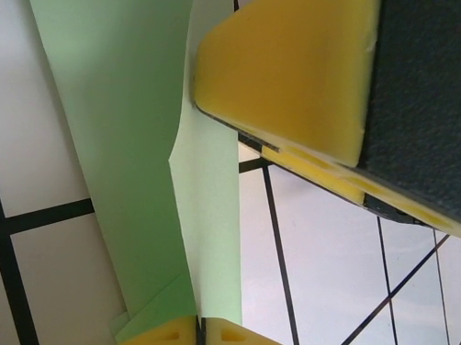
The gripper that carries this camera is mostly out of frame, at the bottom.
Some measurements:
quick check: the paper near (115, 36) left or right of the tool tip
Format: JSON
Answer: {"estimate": "left"}
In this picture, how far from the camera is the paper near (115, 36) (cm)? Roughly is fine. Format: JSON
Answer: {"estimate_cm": 10}
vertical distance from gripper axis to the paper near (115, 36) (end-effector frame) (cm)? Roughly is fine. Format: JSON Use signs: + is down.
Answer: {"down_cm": -7}
